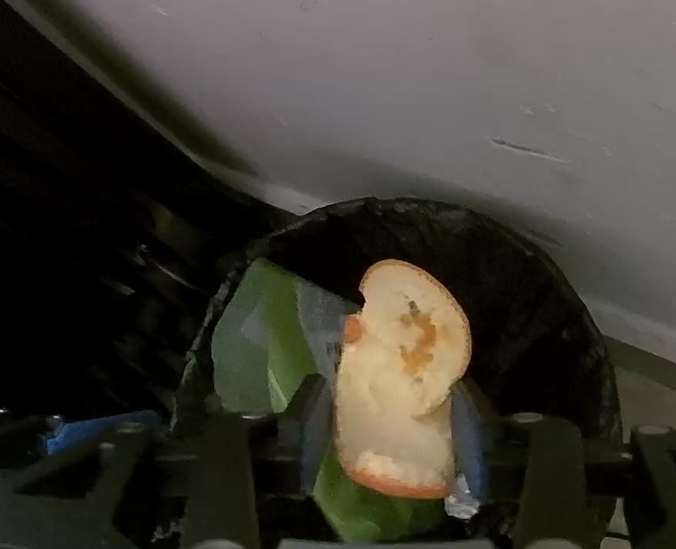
How far away from the viewer does the curved orange peel at x=402, y=376 sit (centimeters)? Number only. 13.9
does the surface at x=626, y=27 sit closer to the lens than the surface at x=397, y=22 does yes
whats closer to the camera the surface at x=442, y=79 or the surface at x=180, y=230 surface at x=442, y=79
Can you tell how far the surface at x=284, y=6 is from the camera (centimeters)? Number only. 23.1
Please report the distance between the lens and the surface at x=233, y=462. Answer in centimeters. Number only. 8.4
distance from camera to the surface at x=531, y=199 (centimeters)? Number only. 28.3
How far is the surface at x=626, y=27 away from the curved orange peel at x=402, y=376 (centimeters)? Number only. 11.3
what is distance between the surface at x=180, y=230 and the surface at x=284, y=6
Answer in centimeters. Number only. 38.1
